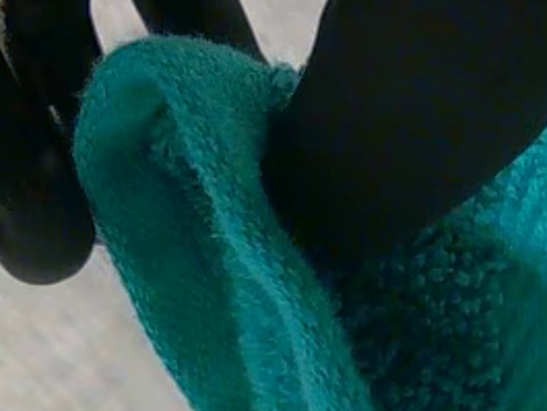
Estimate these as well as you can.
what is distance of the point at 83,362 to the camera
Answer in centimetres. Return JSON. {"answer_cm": 65.8}
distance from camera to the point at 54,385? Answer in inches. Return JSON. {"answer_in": 25.3}
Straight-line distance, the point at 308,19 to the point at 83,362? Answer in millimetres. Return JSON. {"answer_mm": 403}
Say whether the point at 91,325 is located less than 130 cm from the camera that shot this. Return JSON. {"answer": true}
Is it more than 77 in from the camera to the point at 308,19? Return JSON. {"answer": false}
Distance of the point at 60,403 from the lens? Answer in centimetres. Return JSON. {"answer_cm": 64.2}
